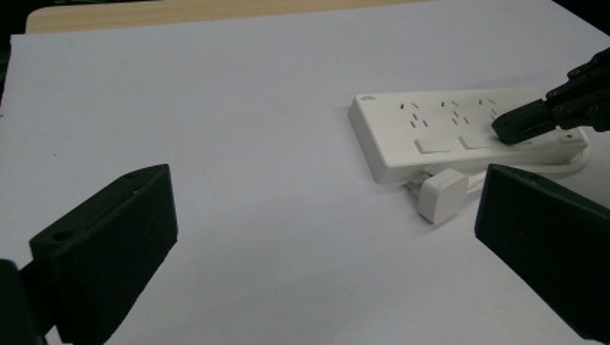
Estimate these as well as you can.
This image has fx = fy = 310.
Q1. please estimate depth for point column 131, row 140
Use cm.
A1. 25.3

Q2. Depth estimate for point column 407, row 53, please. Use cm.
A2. 38.3

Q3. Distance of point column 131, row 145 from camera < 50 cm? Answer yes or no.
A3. yes

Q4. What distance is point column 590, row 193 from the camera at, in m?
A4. 0.287

